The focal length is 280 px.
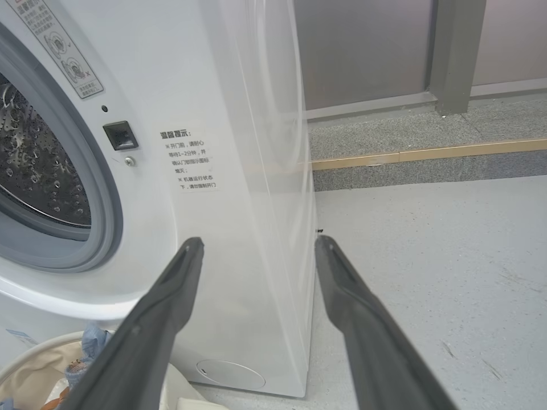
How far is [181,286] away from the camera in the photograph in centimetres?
8.2

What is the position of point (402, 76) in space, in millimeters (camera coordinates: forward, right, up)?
(1017, 462, 464)

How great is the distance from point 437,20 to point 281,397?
1.142 m

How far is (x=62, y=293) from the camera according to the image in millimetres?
405

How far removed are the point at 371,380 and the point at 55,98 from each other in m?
0.269

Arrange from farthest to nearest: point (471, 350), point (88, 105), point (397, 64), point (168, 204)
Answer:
point (397, 64), point (471, 350), point (168, 204), point (88, 105)

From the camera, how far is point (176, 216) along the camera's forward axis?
23.9 centimetres

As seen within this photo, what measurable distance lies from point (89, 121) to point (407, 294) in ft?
2.045

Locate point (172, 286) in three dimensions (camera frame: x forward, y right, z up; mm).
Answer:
(81, -29, -24)

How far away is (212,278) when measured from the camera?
0.284m

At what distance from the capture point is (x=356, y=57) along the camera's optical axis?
99.4 cm

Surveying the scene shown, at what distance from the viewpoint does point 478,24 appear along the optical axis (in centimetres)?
82.4

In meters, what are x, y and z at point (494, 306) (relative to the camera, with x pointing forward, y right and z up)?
(0.542, 0.421, -0.194)

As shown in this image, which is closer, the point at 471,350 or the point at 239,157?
the point at 239,157

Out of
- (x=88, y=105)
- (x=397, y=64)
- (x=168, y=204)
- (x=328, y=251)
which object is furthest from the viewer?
(x=397, y=64)

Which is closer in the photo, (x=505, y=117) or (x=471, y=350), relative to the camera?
(x=471, y=350)

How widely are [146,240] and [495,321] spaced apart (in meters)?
0.612

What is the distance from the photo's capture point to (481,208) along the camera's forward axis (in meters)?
0.757

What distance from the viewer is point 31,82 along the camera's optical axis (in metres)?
0.199

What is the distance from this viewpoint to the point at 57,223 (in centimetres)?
41.1

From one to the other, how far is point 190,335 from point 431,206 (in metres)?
0.719

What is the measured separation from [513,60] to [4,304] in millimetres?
1481

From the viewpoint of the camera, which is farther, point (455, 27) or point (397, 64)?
point (397, 64)
